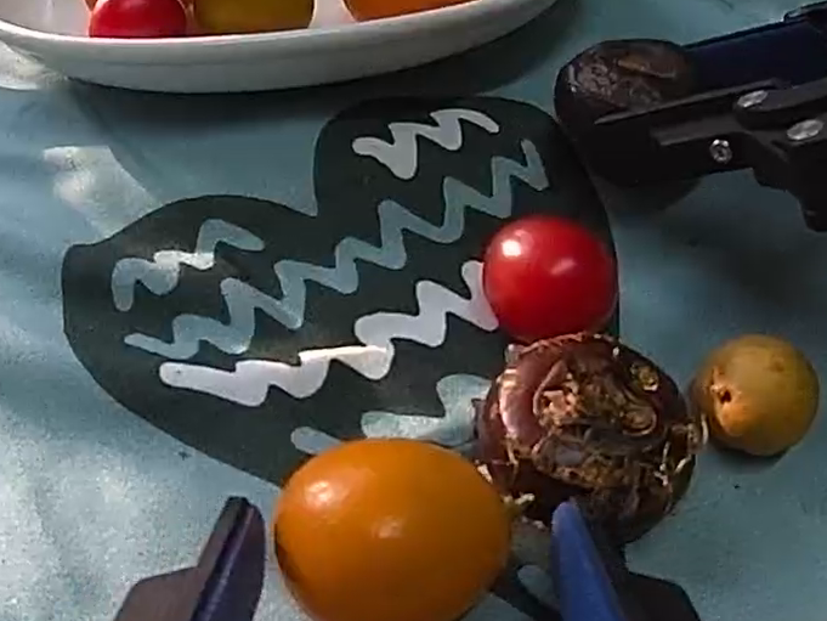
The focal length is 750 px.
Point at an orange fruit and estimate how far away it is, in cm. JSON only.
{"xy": [390, 555], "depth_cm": 10.9}
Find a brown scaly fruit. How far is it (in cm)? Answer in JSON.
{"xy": [588, 434], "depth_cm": 13.0}
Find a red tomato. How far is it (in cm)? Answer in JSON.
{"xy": [548, 278], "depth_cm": 15.4}
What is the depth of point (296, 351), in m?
0.17
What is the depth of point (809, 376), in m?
0.14
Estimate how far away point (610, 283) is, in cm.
15.7
